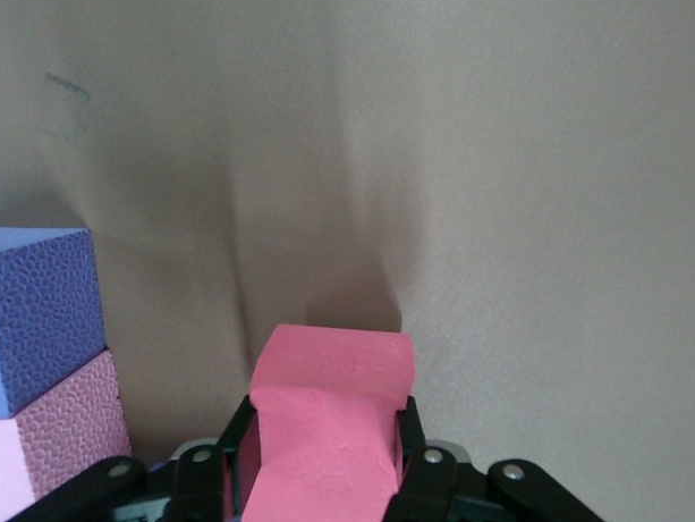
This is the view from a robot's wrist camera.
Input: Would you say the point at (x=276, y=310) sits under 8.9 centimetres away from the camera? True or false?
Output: False
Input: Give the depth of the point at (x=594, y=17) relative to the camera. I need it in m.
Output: Approx. 0.174 metres
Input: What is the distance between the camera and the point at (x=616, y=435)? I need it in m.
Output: Approx. 0.211 metres
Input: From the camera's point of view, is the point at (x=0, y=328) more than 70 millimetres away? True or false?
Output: True
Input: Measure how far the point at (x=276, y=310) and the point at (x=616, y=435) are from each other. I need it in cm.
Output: Approx. 17.8 centimetres
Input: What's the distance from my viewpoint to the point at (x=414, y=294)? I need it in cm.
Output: Approx. 20.1 centimetres
